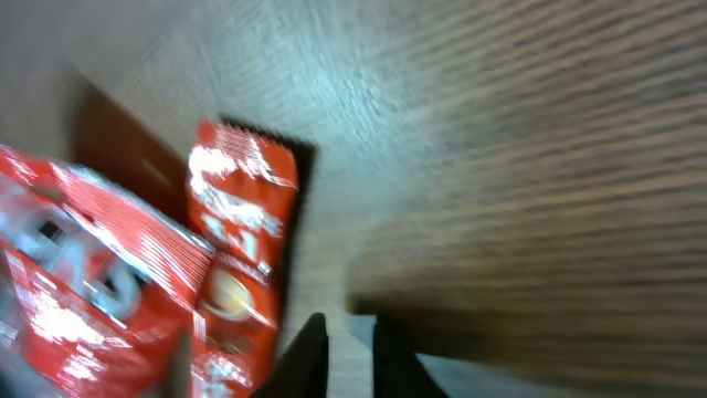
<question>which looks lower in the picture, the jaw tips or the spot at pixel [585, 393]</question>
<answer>The spot at pixel [585, 393].</answer>
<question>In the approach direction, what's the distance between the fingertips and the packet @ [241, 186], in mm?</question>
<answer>Approximately 11 mm.</answer>
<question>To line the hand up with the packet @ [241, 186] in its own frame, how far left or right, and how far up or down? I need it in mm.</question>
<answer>27 mm to the left and 36 mm up.</answer>
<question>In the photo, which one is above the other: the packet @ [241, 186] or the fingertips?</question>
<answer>The packet @ [241, 186].</answer>
